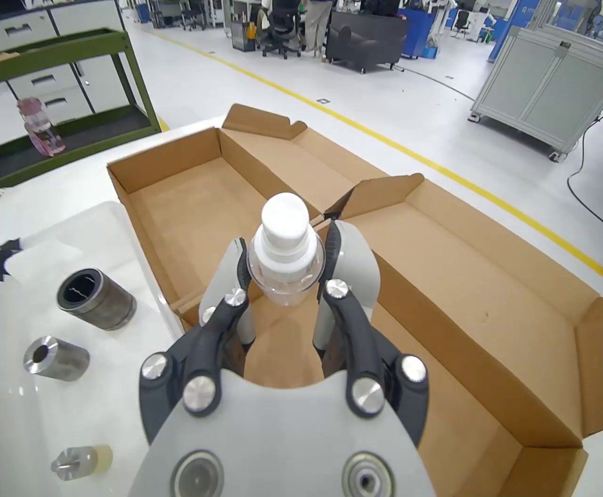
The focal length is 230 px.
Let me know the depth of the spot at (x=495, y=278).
Approximately 11.9 in

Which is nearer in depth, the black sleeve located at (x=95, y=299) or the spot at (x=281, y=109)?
The black sleeve located at (x=95, y=299)

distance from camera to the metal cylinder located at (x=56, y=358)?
Approximately 8.1 in

